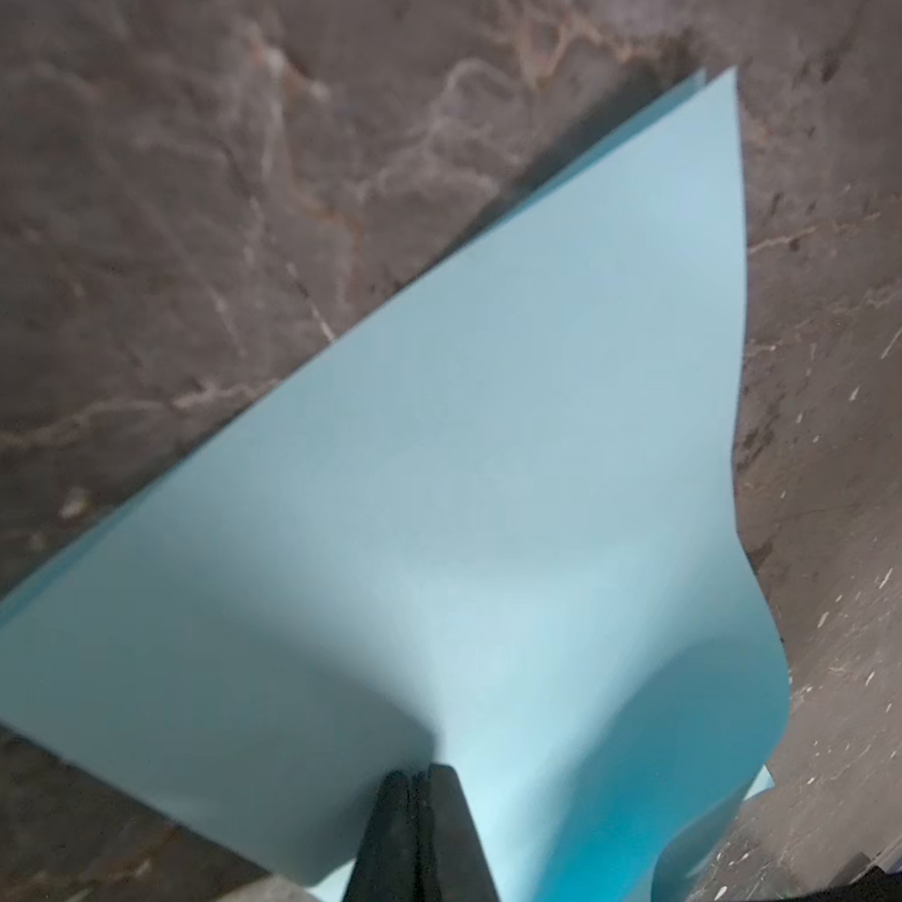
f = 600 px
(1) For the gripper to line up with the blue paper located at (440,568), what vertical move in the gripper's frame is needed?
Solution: Go 4.1 centimetres up.
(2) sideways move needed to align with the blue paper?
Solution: For the blue paper: 0.4 centimetres right.
